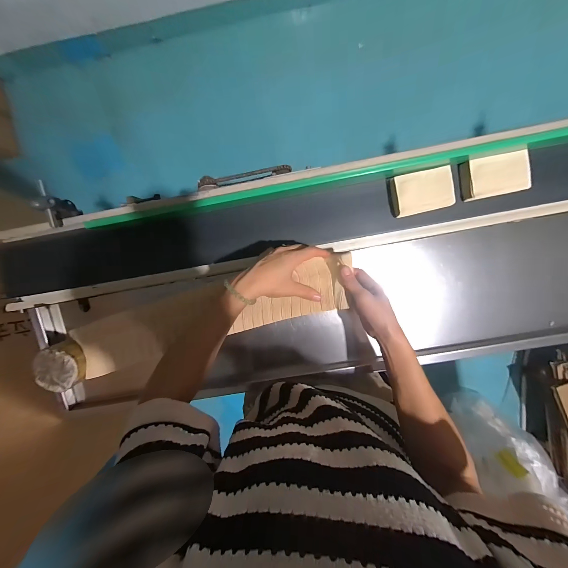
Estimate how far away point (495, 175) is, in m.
0.423
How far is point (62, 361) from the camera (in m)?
0.414
